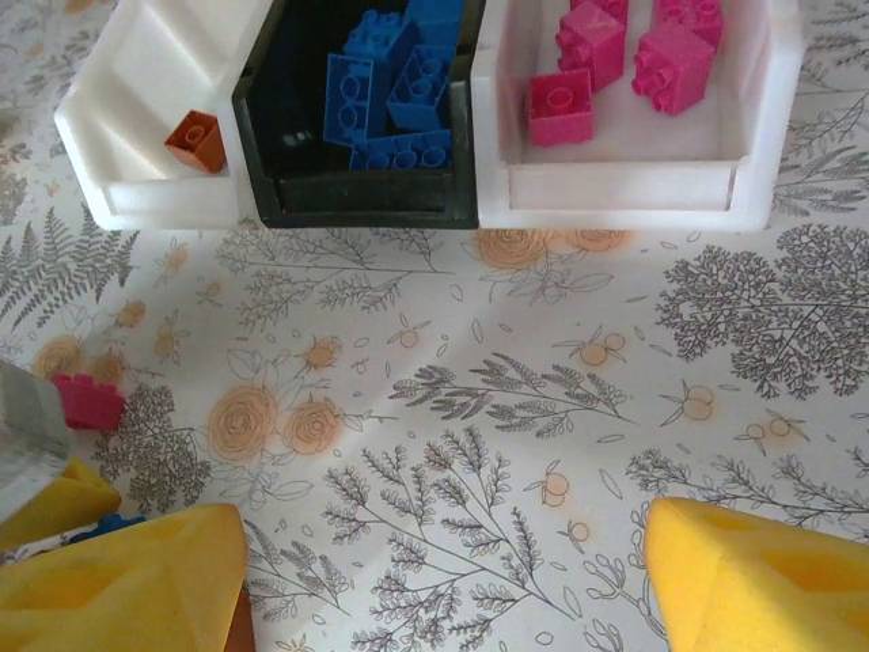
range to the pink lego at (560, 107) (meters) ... 0.27
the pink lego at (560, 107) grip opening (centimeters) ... 3
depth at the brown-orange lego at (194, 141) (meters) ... 0.34
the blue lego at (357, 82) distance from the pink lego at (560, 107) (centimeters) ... 12
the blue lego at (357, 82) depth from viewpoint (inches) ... 12
